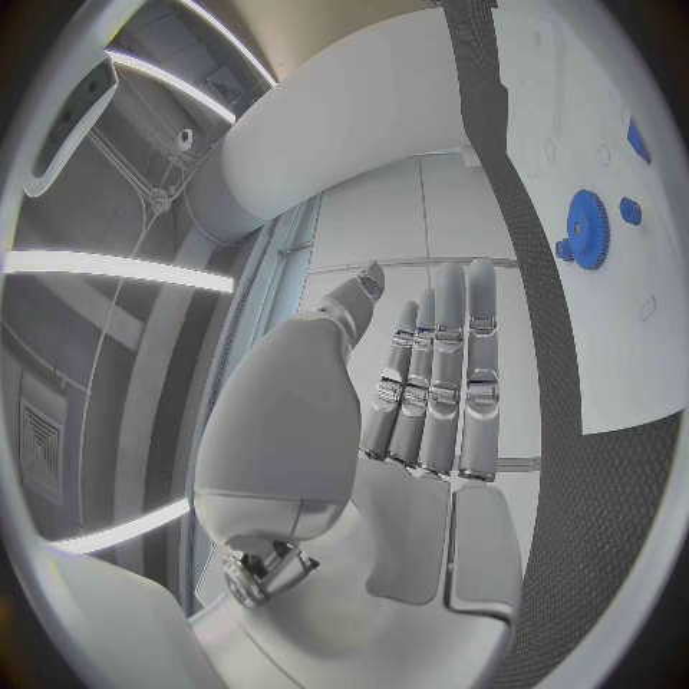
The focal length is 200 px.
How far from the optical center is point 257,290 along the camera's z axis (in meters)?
1.863

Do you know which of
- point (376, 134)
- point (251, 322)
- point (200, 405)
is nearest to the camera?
point (376, 134)

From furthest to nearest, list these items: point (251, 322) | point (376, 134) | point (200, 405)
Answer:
point (251, 322)
point (200, 405)
point (376, 134)

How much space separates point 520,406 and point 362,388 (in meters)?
0.807

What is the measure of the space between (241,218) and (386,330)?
1505 millimetres

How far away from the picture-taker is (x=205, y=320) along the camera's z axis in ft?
5.211

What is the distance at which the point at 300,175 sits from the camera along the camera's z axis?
1.216m

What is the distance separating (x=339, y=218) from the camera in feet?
4.967

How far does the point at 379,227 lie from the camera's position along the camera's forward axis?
1.328 meters

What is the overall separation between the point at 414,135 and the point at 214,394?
2.137m

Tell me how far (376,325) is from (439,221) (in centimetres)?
76.5

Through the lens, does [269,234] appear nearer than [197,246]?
No

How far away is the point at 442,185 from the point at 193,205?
2.143 metres

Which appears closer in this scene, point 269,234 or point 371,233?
point 371,233

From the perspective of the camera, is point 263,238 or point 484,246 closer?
point 484,246

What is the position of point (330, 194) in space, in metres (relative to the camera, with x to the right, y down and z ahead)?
(-0.173, -1.180, 1.697)

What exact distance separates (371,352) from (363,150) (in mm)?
1064

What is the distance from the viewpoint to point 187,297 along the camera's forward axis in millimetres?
1387

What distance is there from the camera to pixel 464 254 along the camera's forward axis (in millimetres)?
1032

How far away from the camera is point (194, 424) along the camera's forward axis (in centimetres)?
126.2

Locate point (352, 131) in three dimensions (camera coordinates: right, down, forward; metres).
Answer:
(0.024, -1.060, 0.938)

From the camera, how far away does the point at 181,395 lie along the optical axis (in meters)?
1.349

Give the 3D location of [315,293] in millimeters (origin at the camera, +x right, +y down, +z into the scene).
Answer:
(-231, -286, 1321)
